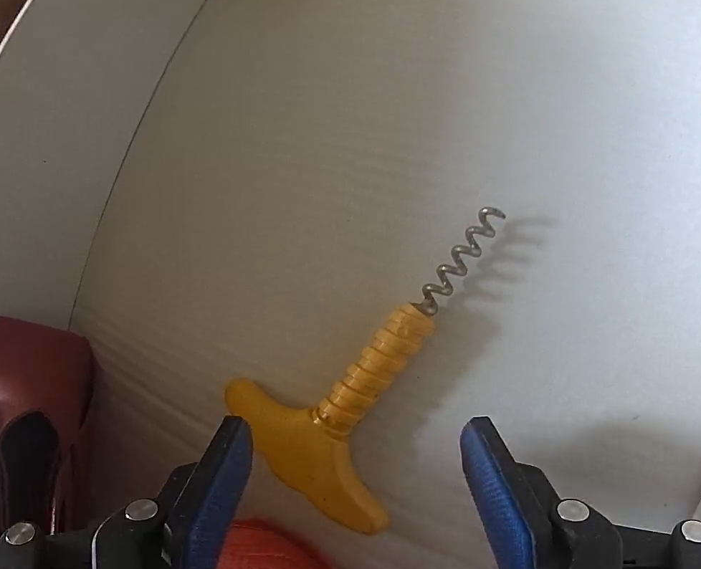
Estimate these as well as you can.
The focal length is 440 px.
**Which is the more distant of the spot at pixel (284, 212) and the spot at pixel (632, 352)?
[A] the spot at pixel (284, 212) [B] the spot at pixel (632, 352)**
A

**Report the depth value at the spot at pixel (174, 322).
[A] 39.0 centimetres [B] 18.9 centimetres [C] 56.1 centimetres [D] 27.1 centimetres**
B

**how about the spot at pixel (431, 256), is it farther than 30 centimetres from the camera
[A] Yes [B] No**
B

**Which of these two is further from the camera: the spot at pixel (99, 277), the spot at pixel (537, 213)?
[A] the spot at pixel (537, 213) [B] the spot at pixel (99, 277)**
B

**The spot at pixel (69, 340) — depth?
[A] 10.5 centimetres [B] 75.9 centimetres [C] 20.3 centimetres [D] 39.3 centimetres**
C

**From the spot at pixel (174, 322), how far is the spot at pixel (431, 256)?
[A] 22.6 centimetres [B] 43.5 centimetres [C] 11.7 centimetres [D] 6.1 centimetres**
C

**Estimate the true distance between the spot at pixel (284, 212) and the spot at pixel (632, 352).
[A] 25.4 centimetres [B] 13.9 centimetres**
B

